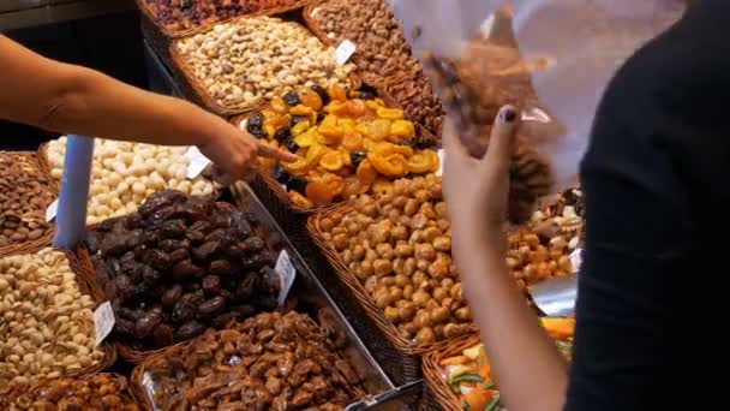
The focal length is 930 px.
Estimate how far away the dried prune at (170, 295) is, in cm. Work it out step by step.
Opposite edges: (181, 285), (162, 305)
Real size ≈ 7.6 cm
Size in the image = sqrt((181 - 162)^2 + (305 - 285)^2) = 28 px
Distance = focal length * real size / size in the image = 930 * 7.6 / 28 = 252.4 cm
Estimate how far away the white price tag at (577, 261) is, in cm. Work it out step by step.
Opposite edges: (576, 248), (576, 272)
Real size ≈ 6.5 cm
Size in the image = 272 - 248 = 24 px
Distance = focal length * real size / size in the image = 930 * 6.5 / 24 = 251.9 cm
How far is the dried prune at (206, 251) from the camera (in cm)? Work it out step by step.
Opposite edges: (195, 257), (219, 243)
Real size ≈ 7.9 cm
Size in the image = sqrt((219 - 195)^2 + (257 - 243)^2) = 28 px
Distance = focal length * real size / size in the image = 930 * 7.9 / 28 = 262.4 cm
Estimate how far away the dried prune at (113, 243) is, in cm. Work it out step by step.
Opposite edges: (98, 246), (126, 245)
Real size ≈ 8.4 cm
Size in the image = sqrt((126 - 98)^2 + (246 - 245)^2) = 28 px
Distance = focal length * real size / size in the image = 930 * 8.4 / 28 = 279.0 cm
